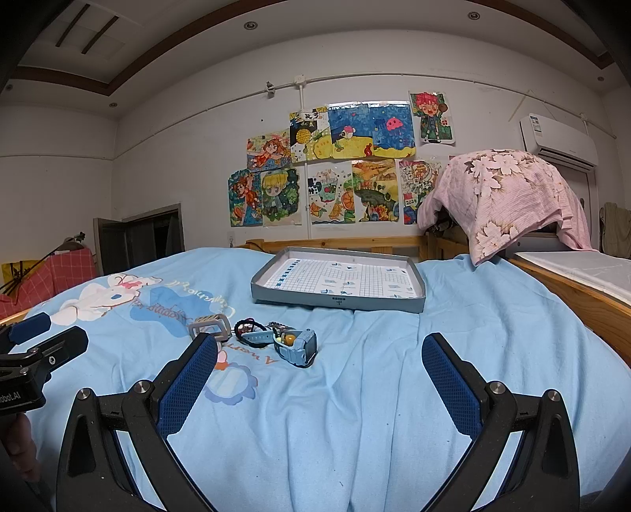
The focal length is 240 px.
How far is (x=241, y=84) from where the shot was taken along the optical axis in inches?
51.95

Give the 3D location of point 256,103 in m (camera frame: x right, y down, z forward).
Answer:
(-0.408, -1.094, 1.330)

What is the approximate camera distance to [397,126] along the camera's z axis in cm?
118.4

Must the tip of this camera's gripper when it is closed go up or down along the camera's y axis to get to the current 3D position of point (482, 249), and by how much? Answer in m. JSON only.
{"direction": "up", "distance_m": 0.077}

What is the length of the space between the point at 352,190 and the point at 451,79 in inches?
41.21

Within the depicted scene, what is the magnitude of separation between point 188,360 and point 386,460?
176 mm

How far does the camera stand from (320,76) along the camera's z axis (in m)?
1.207

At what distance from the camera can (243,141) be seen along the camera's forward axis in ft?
4.601

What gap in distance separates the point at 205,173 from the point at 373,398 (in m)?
1.738

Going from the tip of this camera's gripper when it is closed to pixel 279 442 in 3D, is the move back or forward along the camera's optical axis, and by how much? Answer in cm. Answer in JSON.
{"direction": "forward", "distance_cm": 2.7}

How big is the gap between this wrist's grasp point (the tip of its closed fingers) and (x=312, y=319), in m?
0.293

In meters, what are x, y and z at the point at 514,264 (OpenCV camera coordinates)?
(0.470, -0.003, 0.441)

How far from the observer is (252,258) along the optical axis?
0.625 metres

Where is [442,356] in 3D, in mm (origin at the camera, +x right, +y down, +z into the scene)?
(49, 36, 82)

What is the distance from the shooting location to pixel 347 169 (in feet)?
4.271

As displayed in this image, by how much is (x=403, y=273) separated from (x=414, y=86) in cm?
129.1

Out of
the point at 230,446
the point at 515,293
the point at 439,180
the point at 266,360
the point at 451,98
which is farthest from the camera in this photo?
the point at 451,98

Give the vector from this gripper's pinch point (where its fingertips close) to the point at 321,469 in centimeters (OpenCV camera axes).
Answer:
(0.2, 11.8, 0.7)

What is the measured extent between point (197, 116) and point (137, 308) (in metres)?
1.754

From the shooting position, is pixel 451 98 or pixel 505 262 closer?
pixel 505 262

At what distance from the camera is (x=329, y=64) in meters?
1.173

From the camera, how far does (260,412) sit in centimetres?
18.3

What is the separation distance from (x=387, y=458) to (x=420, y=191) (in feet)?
4.386

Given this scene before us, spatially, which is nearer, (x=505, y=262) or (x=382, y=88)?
(x=505, y=262)

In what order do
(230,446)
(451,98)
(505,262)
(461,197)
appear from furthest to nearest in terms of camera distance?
(451,98) → (461,197) → (505,262) → (230,446)

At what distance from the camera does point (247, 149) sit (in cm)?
140.6

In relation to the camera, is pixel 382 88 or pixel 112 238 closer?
pixel 382 88
